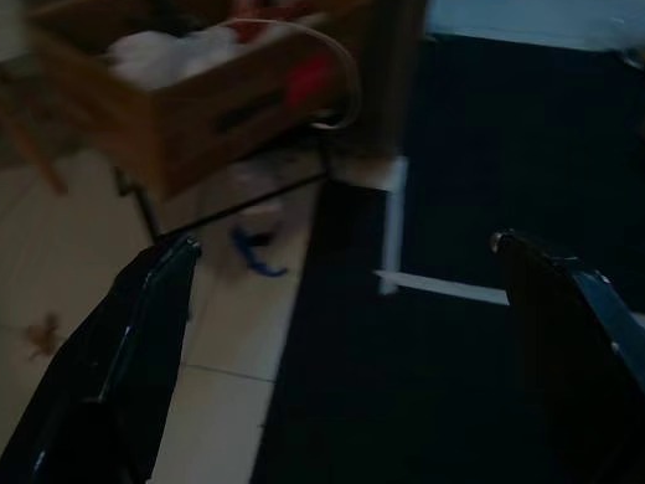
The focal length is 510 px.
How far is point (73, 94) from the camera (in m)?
0.76
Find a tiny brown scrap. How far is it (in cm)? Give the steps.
Position in the image: (40, 335)
Edge pixels: (25, 338), (56, 333)
Size in the image = √((56 - 25)² + (338 - 333)²) = 31 px
Real size ≈ 5.6 cm
Distance from the camera = focal length × real size / size in the image = 510 × 5.6 / 31 = 92.1 cm
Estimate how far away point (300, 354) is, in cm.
93.4
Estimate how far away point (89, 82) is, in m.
0.71
